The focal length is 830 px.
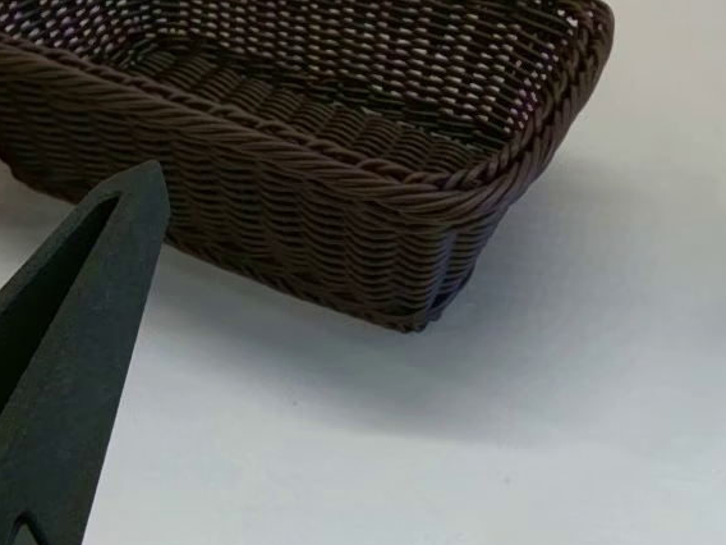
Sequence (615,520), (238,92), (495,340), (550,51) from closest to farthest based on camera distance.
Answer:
(615,520) → (495,340) → (550,51) → (238,92)

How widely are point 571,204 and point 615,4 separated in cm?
25.9

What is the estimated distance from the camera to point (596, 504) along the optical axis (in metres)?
0.292

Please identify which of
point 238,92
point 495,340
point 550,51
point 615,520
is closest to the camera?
point 615,520

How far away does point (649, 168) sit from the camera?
445 mm

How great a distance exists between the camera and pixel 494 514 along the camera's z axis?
289mm

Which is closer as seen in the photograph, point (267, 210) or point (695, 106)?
point (267, 210)

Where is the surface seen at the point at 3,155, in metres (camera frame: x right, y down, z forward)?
(-0.170, -0.056, 0.398)

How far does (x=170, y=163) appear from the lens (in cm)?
33.0

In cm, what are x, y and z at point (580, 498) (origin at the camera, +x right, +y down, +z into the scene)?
(7.8, 8.0, 29.4)

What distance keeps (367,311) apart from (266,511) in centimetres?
9.4

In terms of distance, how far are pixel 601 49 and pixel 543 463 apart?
0.186 m

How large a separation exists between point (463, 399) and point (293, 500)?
0.077 m

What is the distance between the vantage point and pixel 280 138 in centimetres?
29.7

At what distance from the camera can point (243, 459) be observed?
304 millimetres

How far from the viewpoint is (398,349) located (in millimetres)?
344

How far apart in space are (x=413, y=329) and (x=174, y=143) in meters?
0.122

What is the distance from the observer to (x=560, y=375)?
335 millimetres

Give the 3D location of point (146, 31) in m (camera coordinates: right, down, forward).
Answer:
(-0.129, -0.145, 0.494)

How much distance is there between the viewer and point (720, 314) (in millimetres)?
363

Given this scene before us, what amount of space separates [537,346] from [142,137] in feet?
0.595

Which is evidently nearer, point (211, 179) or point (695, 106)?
point (211, 179)
